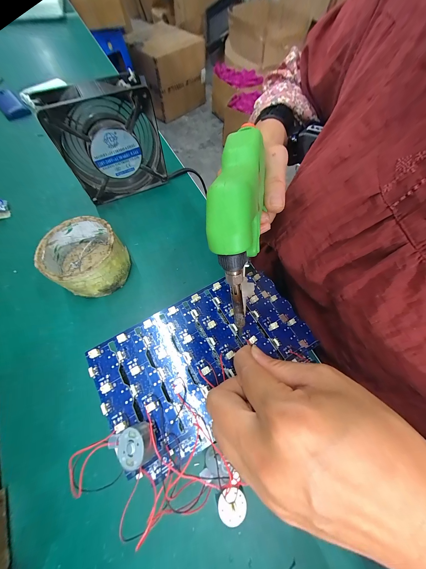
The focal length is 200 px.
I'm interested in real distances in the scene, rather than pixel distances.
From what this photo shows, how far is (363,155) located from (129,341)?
24.7 centimetres

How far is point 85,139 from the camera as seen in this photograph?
0.23m

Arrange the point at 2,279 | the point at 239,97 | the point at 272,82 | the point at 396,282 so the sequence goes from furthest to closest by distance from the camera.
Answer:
1. the point at 239,97
2. the point at 272,82
3. the point at 2,279
4. the point at 396,282

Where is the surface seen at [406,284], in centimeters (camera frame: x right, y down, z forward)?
(13.7, 0.0, 14.1)

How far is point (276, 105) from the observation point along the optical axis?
25.3cm

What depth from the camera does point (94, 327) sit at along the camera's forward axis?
227 mm

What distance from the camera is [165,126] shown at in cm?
169.9

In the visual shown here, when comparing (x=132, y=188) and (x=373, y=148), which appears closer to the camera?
(x=373, y=148)

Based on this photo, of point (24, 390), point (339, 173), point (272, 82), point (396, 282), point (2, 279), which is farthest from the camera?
point (272, 82)

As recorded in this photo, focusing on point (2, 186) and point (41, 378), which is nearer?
point (41, 378)

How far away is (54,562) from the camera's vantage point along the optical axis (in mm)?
152

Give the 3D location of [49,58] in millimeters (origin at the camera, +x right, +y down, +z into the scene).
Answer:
(-563, -778, 687)

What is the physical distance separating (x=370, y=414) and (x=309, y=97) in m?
0.35

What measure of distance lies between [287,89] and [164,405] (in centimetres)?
39.3

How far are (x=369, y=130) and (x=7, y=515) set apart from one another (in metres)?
0.41

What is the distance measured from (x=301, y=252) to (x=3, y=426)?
0.33 metres

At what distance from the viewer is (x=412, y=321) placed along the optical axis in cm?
13.9

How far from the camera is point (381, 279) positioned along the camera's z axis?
152 millimetres

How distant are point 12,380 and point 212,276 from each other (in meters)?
0.23

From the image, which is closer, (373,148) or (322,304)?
(373,148)

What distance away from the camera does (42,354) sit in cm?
21.1

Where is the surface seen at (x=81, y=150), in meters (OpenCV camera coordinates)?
(-0.179, -0.182, 0.272)

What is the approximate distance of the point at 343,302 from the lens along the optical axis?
176mm
